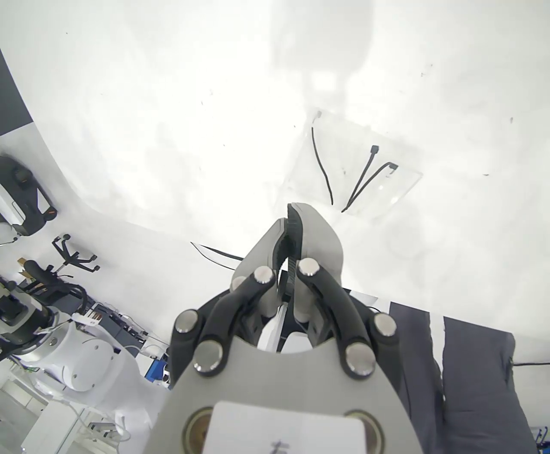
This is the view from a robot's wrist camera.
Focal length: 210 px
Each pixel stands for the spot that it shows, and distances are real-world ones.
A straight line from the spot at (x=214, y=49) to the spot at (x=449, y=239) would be 29.0 cm long.
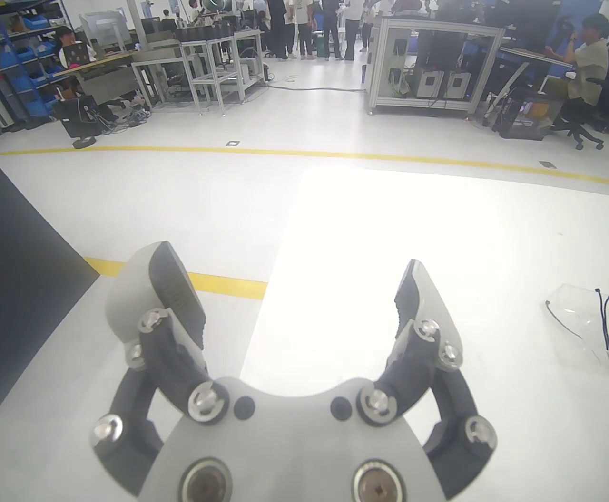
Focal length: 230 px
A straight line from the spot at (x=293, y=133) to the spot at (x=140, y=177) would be 157.3 cm long.
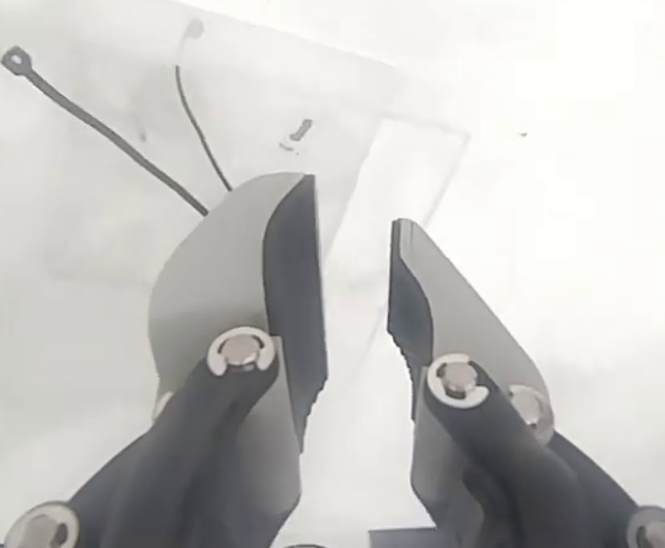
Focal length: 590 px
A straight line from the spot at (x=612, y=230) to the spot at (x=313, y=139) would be 13.5 cm long.
